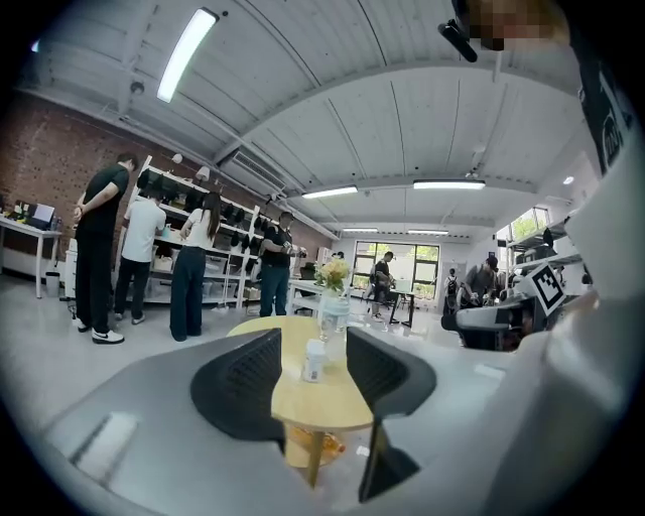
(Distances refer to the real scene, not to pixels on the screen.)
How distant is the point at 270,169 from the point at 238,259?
189.5 cm

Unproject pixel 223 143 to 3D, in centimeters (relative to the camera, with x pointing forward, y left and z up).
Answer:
(210.8, 171.9, 203.7)

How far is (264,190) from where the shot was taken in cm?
330.8

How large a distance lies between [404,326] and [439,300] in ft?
9.336

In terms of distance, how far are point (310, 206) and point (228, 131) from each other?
3.203 m

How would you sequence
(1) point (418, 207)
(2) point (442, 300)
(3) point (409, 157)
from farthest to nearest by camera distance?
1. (2) point (442, 300)
2. (1) point (418, 207)
3. (3) point (409, 157)

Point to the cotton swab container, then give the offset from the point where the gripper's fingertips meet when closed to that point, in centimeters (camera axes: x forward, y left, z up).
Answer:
(313,361), offset (16.6, 1.6, -16.7)

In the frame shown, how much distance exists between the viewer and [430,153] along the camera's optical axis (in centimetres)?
175.1

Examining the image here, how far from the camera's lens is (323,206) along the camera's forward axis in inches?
176.38

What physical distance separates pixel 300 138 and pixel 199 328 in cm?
296.0

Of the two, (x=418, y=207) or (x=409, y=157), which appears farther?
(x=418, y=207)

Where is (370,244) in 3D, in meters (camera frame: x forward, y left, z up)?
(5.255, -1.888, 0.394)

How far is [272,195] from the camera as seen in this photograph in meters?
3.220

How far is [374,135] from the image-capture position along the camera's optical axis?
5.765ft

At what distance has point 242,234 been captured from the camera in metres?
2.615

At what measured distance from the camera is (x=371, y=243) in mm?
5249

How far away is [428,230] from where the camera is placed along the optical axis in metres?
4.024

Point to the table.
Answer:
(323, 398)

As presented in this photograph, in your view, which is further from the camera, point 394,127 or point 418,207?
point 418,207
